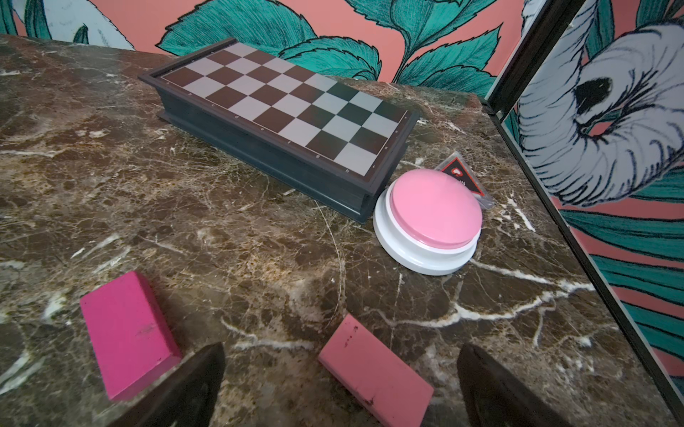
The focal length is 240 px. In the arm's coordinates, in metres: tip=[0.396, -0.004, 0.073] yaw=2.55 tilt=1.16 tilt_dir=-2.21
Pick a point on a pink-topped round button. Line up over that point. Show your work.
Pink-topped round button: pixel (433, 205)
Spot straight below the gripper: (330, 378)
Offset right in the picture ≈ 0.073 m
Offset up in the picture ≈ 0.103 m
Picture right, in the arm's axes = (cos(yaw), sin(yaw)) = (cos(2.55), sin(2.55)) = (-0.830, 0.558)
Picture up, in the arm's axes = (-sin(yaw), cos(yaw)) = (-0.558, -0.830)
Move = offset right · picture right + offset up · picture up = 0.073 · (-0.830, 0.558) + 0.103 · (-0.558, -0.830) = (-0.118, -0.045) m
Target = tip + move = (0.396, -0.004) + (-0.118, -0.045) = (0.278, -0.049) m
Distance to move = √((-0.118)² + (-0.045)²) = 0.126 m
Lined up already (within 0.02 m)? 0.126 ≥ 0.02, so no
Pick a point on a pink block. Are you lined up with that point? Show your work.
Pink block: pixel (134, 344)
Spot straight below the gripper: (330, 378)
Offset right in the picture ≈ -0.107 m
Offset up in the picture ≈ 0.012 m
Picture right, in the arm's axes = (cos(yaw), sin(yaw)) = (cos(2.55), sin(2.55)) = (-0.830, 0.558)
Picture up, in the arm's axes = (-sin(yaw), cos(yaw)) = (-0.558, -0.830)
Move = offset right · picture right + offset up · picture up = -0.107 · (-0.830, 0.558) + 0.012 · (-0.558, -0.830) = (0.082, -0.070) m
Target = tip + move = (0.396, -0.004) + (0.082, -0.070) = (0.478, -0.074) m
Distance to move = √(0.082² + (-0.070)²) = 0.108 m
Lined up (within 0.02 m)? 0.108 ≥ 0.02, so no
